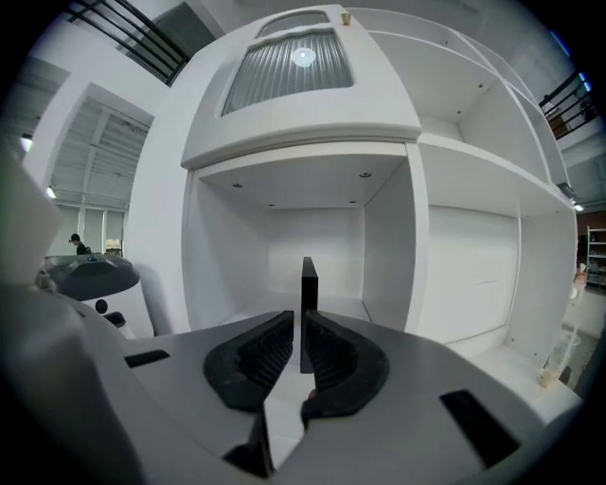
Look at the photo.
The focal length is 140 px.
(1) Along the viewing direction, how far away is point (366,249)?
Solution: 30.9 centimeters
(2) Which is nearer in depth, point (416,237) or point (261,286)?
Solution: Point (416,237)
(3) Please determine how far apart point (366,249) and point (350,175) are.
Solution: 19.2 centimeters
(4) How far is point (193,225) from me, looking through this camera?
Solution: 16.8 centimeters
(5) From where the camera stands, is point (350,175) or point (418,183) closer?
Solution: Point (418,183)
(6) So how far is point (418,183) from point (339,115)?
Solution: 9.8 centimeters
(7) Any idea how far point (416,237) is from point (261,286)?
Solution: 34.3 centimeters
